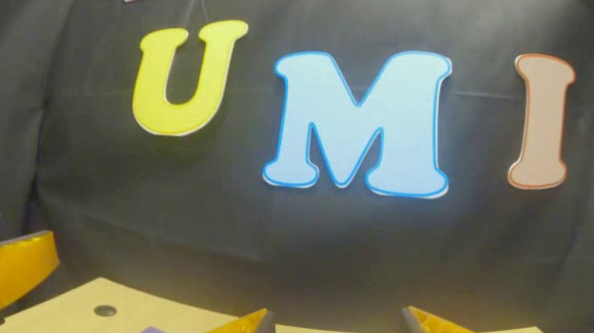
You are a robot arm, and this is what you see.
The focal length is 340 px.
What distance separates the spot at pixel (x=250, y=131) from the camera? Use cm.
65.4 centimeters
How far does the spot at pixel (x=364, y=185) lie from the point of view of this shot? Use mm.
589 millimeters
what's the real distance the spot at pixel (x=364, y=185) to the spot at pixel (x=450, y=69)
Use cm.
30.5 centimeters
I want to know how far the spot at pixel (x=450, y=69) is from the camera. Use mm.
554 millimeters
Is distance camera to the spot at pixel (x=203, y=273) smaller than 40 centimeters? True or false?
False
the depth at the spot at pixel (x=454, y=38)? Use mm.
559 millimeters
